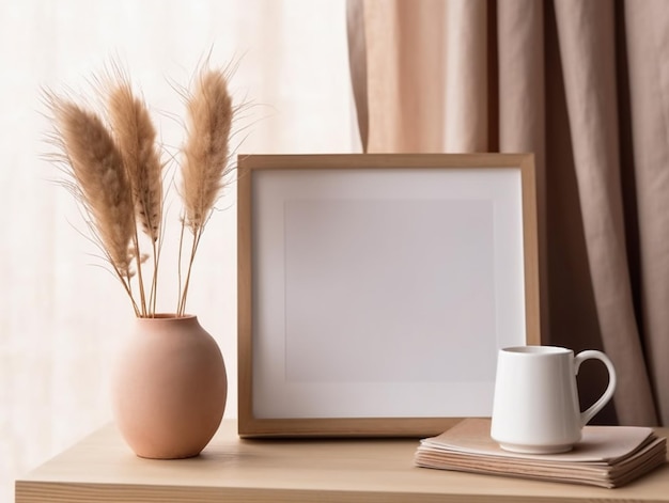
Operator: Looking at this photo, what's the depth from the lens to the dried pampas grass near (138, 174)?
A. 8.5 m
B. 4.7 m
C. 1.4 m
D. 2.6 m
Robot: C
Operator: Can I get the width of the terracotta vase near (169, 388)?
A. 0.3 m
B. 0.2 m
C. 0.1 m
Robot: C
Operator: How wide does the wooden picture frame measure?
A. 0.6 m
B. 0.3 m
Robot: B
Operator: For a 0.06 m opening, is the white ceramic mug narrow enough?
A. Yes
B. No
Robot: B
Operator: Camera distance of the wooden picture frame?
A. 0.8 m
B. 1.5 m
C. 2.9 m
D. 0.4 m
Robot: B
